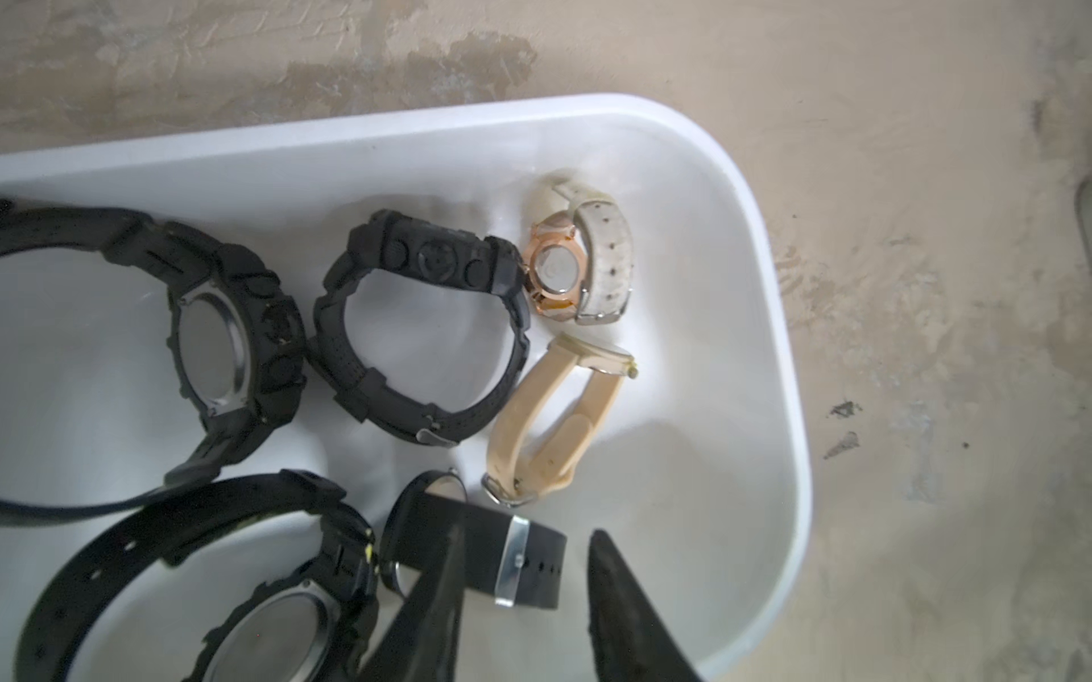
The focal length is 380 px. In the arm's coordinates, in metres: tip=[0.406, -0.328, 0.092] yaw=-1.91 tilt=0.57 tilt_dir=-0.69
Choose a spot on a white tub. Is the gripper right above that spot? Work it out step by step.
White tub: at (691, 474)
Going straight down, the gripper lands at: (498, 481)
Offset right in the image ~ 0.081 m
Offset up in the image ~ -0.002 m
Image right, in the arm's axes = (cos(yaw), sin(yaw)) = (cos(-1.91), sin(-1.91)) = (-0.333, -0.943)
Image up, in the arm's axes = (-sin(yaw), cos(yaw)) = (0.943, -0.333)
Move = offset right * image right + offset up * image up = 0.081 * (-0.333, -0.943) + (-0.002) * (0.943, -0.333) = (-0.029, -0.076) m
Goal = tip + move = (0.406, -0.328) + (-0.029, -0.076) = (0.377, -0.404) m
Distance to move = sqrt((-0.029)**2 + (-0.076)**2) = 0.081 m
Lined up (within 0.02 m)? 0.081 >= 0.02, so no
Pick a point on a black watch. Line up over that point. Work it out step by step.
Black watch: at (400, 245)
Going straight down, the gripper lands at: (498, 481)
Offset right in the image ~ -0.034 m
Offset up in the image ~ 0.074 m
Image right, in the arm's axes = (cos(yaw), sin(yaw)) = (cos(-1.91), sin(-1.91)) = (-0.333, -0.943)
Image up, in the arm's axes = (-sin(yaw), cos(yaw)) = (0.943, -0.333)
Move = offset right * image right + offset up * image up = -0.034 * (-0.333, -0.943) + 0.074 * (0.943, -0.333) = (0.081, 0.007) m
Goal = tip + move = (0.406, -0.328) + (0.081, 0.007) = (0.487, -0.321) m
Distance to move = sqrt(0.081**2 + 0.007**2) = 0.081 m
Lined up already (within 0.02 m)? 0.081 >= 0.02, so no
